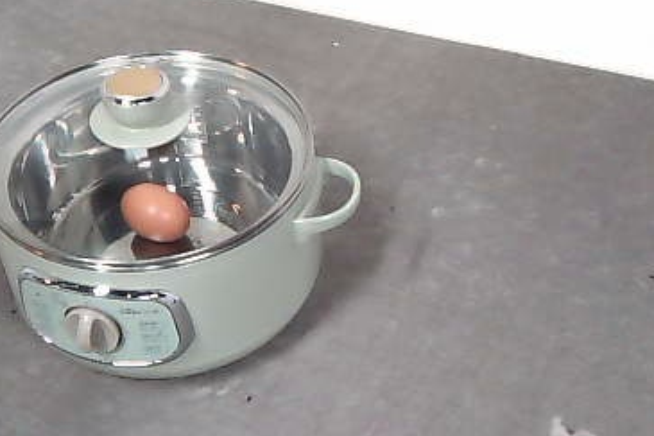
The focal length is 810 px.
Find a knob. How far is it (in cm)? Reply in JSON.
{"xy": [97, 332], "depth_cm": 52.8}
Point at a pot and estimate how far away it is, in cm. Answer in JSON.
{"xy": [113, 112], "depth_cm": 53.9}
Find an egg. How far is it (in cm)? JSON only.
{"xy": [156, 212], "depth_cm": 61.1}
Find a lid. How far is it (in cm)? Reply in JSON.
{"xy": [215, 113], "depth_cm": 63.2}
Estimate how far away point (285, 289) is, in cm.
57.7
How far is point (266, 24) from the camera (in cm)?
93.4
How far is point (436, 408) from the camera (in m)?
0.585
